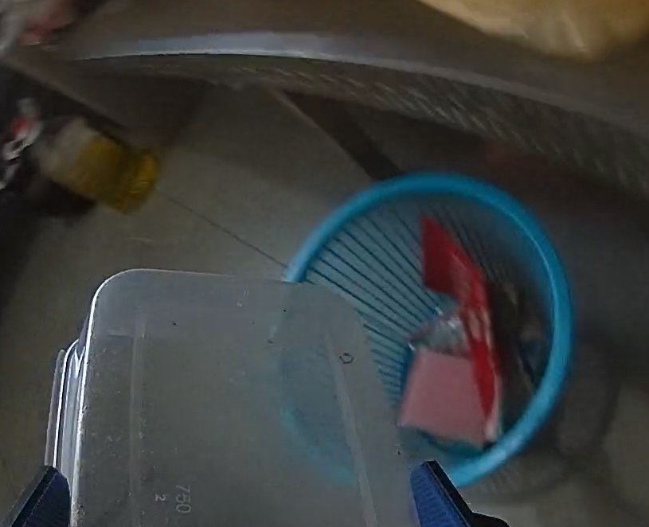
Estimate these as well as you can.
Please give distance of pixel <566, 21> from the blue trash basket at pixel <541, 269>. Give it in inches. 7.8 inches.
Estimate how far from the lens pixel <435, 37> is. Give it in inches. 9.5 inches.
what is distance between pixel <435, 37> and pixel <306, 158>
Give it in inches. 22.5 inches.
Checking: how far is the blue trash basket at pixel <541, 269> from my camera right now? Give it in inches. 13.6 inches.
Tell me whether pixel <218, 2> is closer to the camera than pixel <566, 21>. No.
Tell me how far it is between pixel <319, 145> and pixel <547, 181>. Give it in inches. 15.0 inches.
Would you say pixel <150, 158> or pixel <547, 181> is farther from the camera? Pixel <150, 158>.
